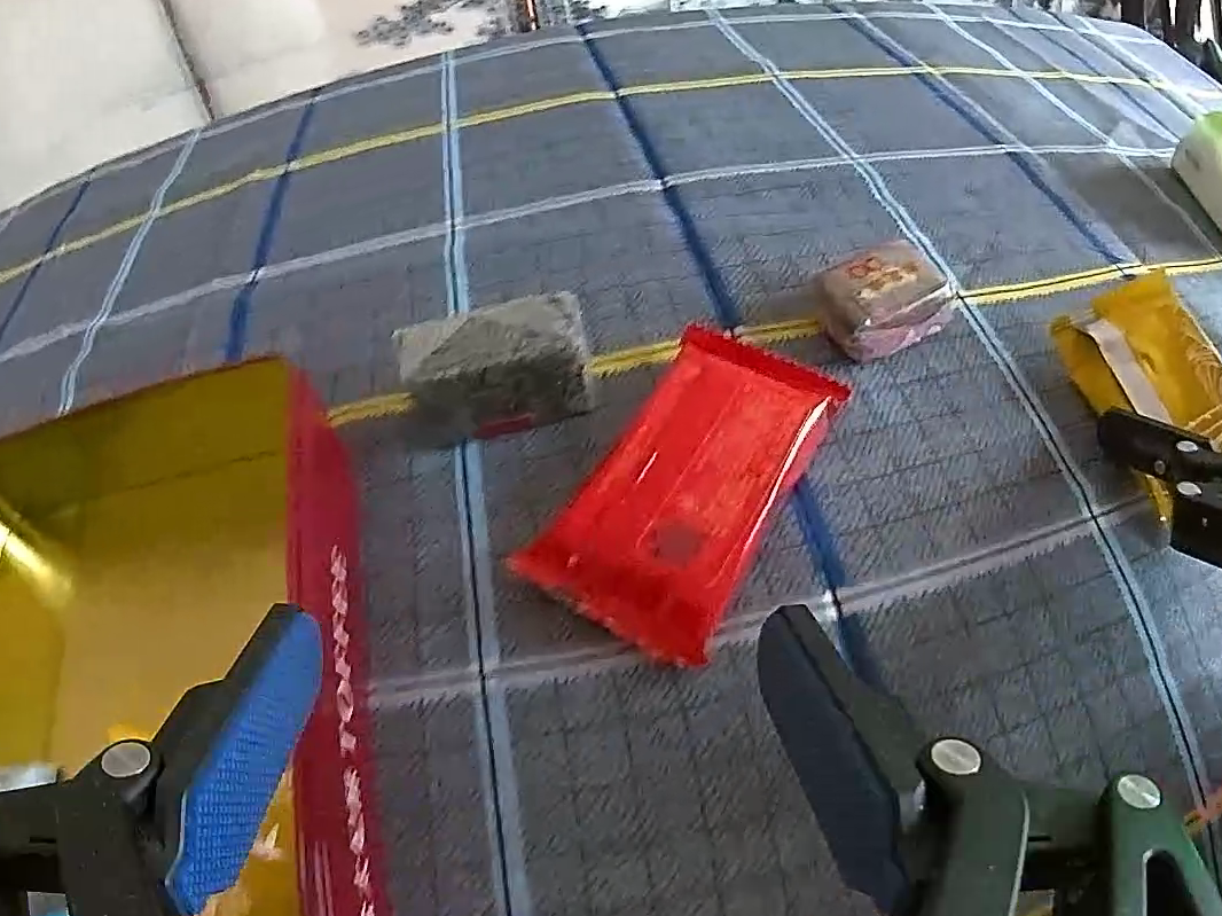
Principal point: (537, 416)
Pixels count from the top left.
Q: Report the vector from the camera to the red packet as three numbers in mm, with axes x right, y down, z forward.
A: (41, 20, 200)
